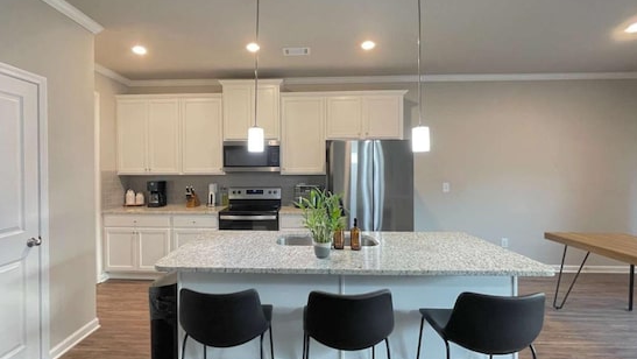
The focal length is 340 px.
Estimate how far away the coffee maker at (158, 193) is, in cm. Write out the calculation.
Endpoints: (156, 180), (156, 207)
Real size ≈ 34.9 cm
Apparent size = 207 - 180 = 27 px
Distance = focal length * real size / apparent size = 340 * 34.9 / 27 = 439.5 cm
